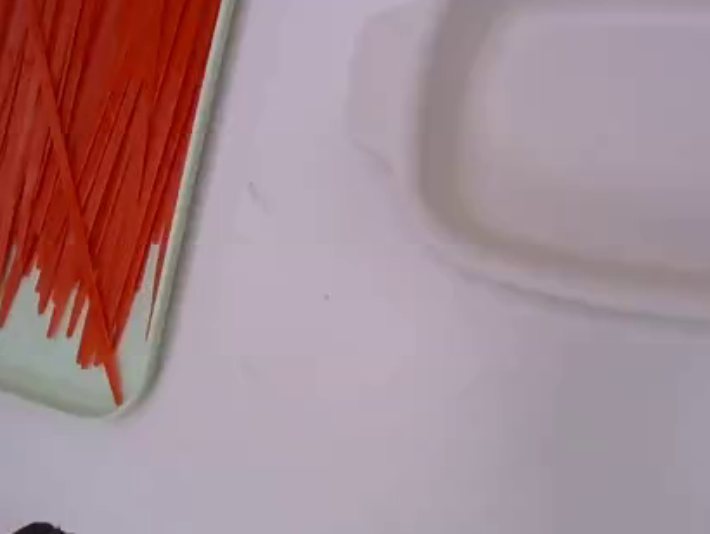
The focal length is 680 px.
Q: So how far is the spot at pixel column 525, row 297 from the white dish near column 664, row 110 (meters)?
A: 0.096m
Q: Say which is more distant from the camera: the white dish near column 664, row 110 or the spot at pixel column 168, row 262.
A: The spot at pixel column 168, row 262
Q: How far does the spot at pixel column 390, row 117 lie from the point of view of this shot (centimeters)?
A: 27.4cm
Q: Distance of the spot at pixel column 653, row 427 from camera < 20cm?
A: No
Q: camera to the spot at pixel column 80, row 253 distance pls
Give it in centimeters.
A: 35.6cm
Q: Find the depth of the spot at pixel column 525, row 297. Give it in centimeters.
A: 29.0cm
